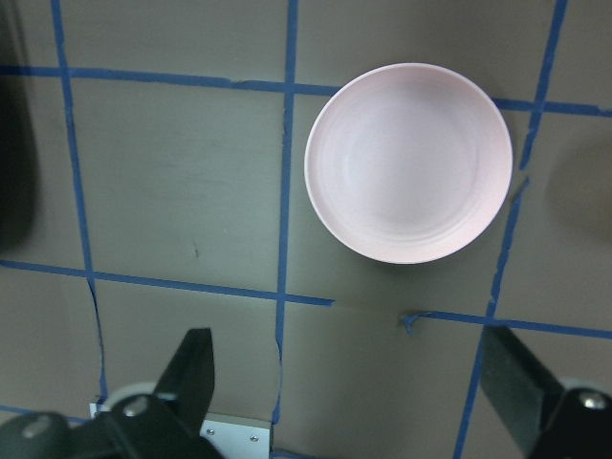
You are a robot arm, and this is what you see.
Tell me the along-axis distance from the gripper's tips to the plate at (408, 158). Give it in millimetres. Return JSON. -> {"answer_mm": 309}
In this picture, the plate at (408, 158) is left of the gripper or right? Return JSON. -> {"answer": "right"}
